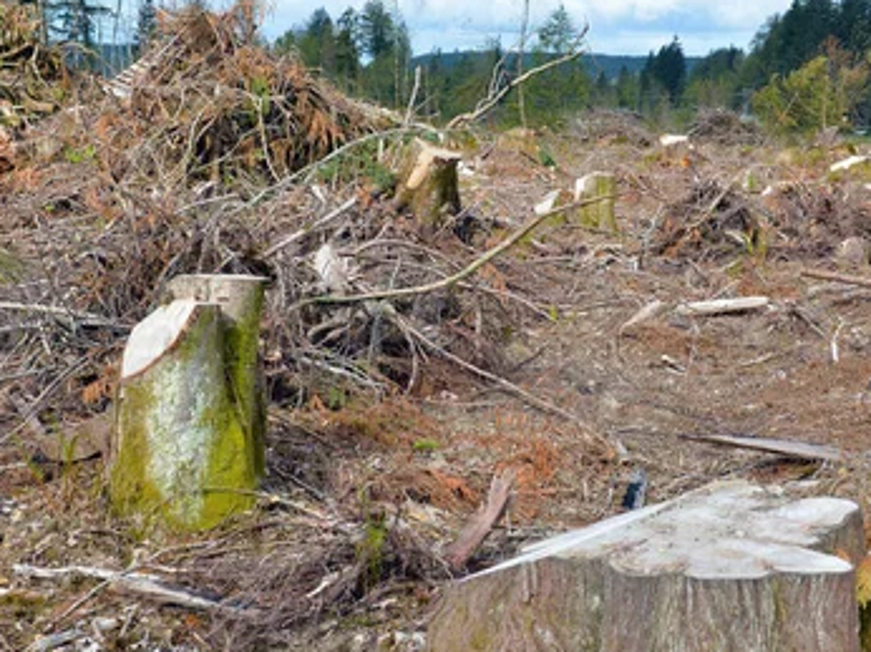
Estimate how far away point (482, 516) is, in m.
3.89
